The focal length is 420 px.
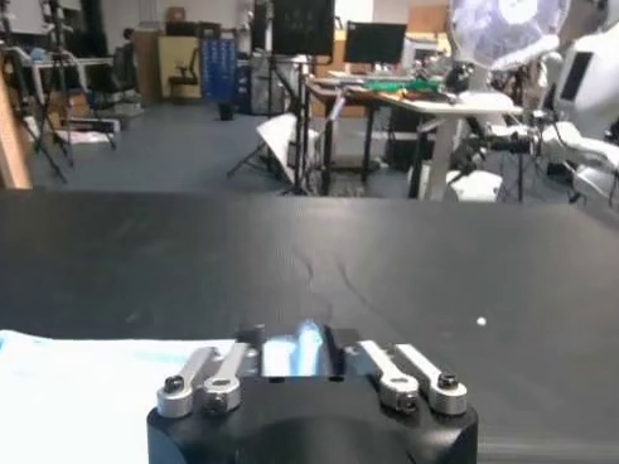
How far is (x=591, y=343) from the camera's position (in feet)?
0.919

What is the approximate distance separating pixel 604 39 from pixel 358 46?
243.3cm

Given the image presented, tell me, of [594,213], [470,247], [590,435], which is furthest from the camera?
[594,213]

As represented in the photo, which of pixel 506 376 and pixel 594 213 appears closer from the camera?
pixel 506 376

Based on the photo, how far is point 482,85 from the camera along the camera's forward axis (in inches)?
58.30

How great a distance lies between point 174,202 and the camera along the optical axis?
471mm

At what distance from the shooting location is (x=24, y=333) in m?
0.253

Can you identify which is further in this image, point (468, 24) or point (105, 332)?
point (468, 24)

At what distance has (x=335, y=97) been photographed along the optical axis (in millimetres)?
2003

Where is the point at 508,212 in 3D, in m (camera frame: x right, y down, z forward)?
(0.222, -0.022, 0.484)

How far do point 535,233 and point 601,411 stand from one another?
0.235 metres

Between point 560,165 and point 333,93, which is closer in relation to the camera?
point 560,165

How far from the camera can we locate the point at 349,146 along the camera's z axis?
403.3 cm

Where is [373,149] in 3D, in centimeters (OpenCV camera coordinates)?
(60.2, -78.4, 403.0)

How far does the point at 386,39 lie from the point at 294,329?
12.510ft

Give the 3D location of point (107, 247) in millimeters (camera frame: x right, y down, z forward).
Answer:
(-184, 14, 364)

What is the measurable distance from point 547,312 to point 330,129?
1817 millimetres

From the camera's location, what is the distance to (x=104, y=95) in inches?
207.59

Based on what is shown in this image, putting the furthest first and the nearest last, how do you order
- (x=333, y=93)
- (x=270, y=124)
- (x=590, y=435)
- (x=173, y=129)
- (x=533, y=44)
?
(x=173, y=129) > (x=270, y=124) > (x=333, y=93) > (x=533, y=44) > (x=590, y=435)

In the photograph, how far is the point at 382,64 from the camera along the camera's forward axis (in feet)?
12.290

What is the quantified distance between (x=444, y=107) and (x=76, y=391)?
1.332m

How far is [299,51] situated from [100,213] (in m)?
1.744

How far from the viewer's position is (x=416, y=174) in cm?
223.6
